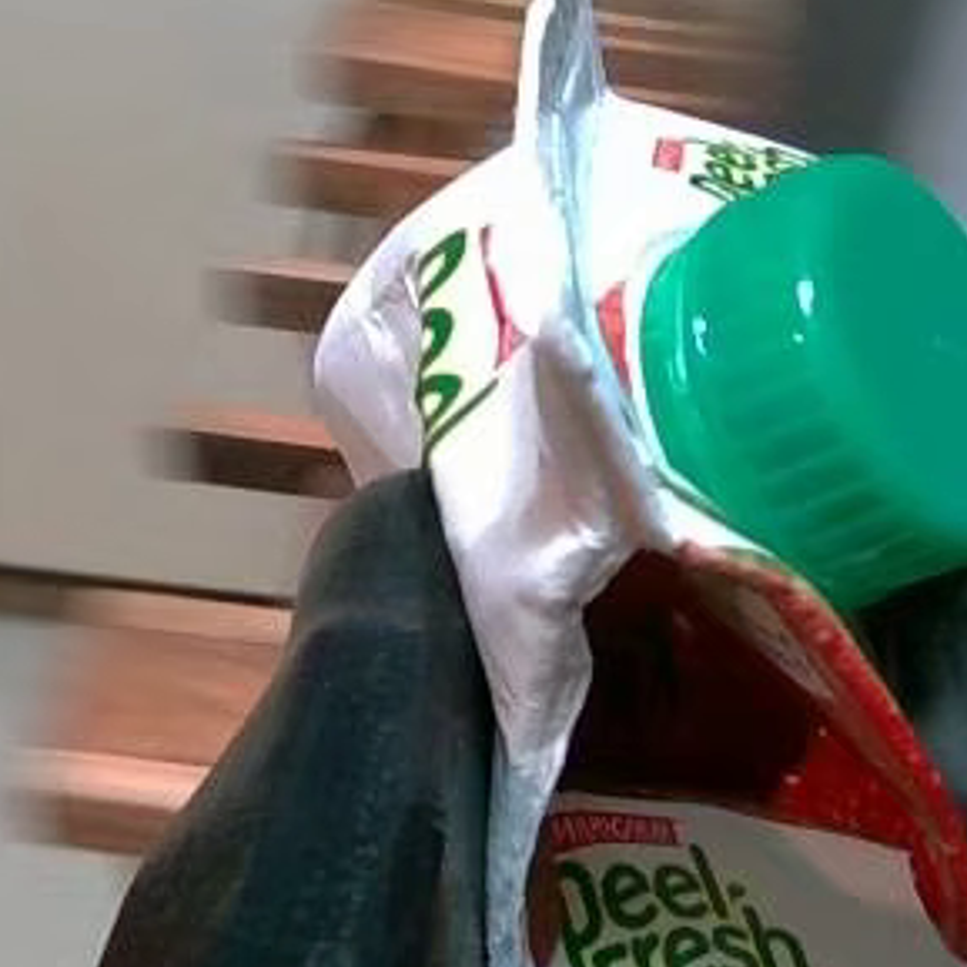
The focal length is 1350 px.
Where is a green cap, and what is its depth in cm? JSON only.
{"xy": [828, 336], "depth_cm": 7.4}
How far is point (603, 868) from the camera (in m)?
0.090
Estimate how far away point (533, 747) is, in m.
0.079
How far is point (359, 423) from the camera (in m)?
0.106
